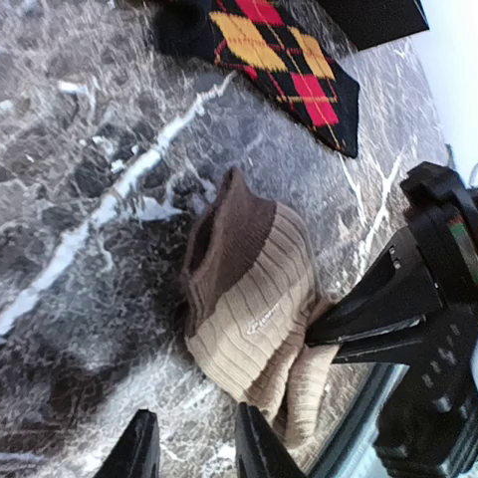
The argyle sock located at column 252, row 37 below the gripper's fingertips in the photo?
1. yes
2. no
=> 2
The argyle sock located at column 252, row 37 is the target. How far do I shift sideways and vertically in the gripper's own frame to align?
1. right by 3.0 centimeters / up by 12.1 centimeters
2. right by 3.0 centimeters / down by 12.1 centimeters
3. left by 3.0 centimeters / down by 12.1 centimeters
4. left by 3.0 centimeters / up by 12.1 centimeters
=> 1
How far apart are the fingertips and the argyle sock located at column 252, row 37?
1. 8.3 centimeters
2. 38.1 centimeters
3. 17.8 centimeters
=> 3
